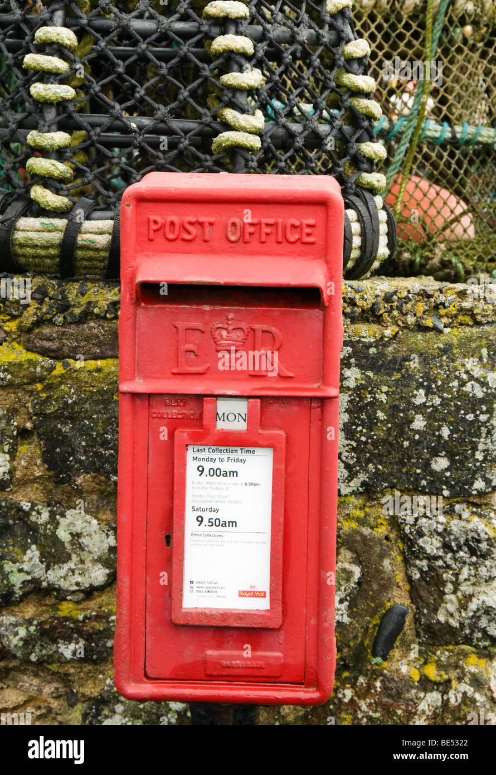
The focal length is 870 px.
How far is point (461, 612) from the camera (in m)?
1.23
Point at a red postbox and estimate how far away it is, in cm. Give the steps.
Pixel: (228, 436)
Edge pixels: (224, 700), (232, 177)
Size in the image = √((232 - 224)² + (700 - 177)²) = 523 px
Physical size ≈ 58.5 cm
Depth = focal length × physical size / size in the image = 870 × 58.5 / 523 = 97.3 cm
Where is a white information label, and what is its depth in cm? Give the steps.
Pixel: (228, 527)
Edge pixels: (224, 608), (229, 448)
Size in the image = √((229 - 224)² + (608 - 448)²) = 160 px
Physical size ≈ 18.0 cm
Depth = focal length × physical size / size in the image = 870 × 18.0 / 160 = 97.9 cm
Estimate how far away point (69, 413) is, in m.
1.23
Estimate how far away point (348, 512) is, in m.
1.25
